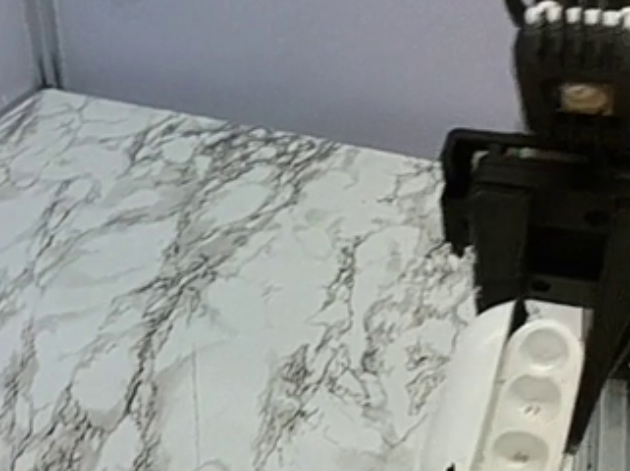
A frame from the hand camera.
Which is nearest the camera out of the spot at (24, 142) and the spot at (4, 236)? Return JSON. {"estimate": "spot at (4, 236)"}
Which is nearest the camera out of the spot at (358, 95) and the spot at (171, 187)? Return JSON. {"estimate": "spot at (171, 187)"}
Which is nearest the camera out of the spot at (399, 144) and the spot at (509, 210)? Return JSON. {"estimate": "spot at (509, 210)"}
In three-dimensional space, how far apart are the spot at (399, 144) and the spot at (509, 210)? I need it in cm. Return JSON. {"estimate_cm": 58.3}
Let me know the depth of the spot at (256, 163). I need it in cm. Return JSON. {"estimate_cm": 70.3}
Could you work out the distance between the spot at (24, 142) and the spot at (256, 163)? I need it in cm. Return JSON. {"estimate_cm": 28.6}
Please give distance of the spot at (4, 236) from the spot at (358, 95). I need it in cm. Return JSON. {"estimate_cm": 42.6}
